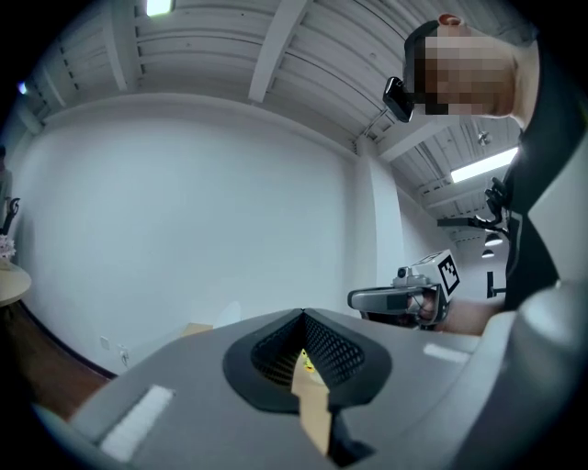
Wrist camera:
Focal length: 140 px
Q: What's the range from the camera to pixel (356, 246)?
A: 123.4 cm
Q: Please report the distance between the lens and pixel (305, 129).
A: 115.6 cm
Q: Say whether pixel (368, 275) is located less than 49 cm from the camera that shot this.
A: no
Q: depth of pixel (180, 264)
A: 70.7 cm
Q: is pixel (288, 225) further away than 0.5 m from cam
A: yes
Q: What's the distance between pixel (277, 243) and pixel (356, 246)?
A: 74.0 cm
